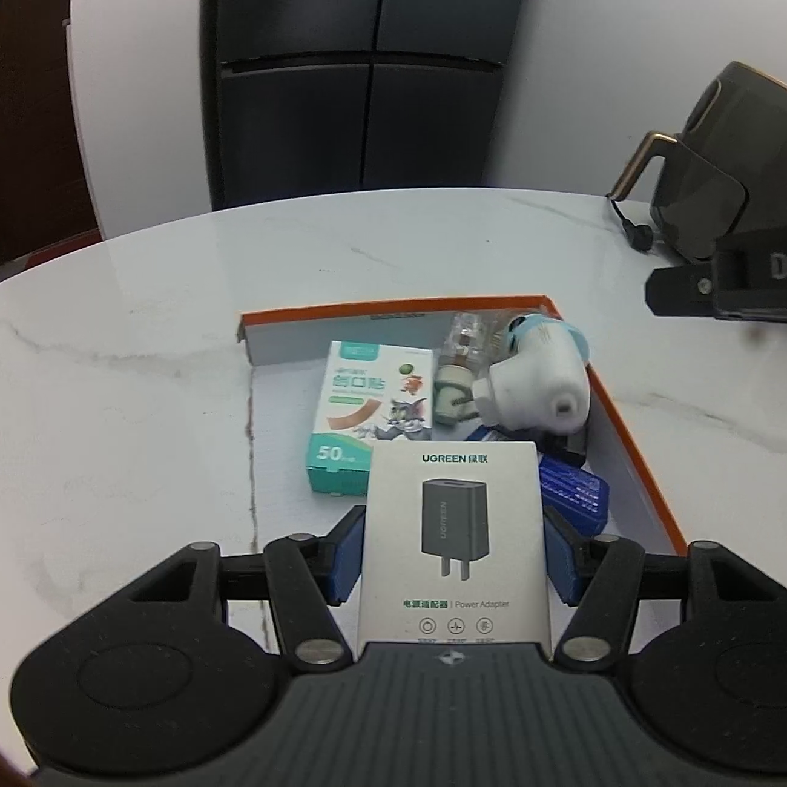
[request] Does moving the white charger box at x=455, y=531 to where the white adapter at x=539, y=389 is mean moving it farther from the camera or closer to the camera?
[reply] farther
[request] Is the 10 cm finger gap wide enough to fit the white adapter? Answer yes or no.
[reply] yes
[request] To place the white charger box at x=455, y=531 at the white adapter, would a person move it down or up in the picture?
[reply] up
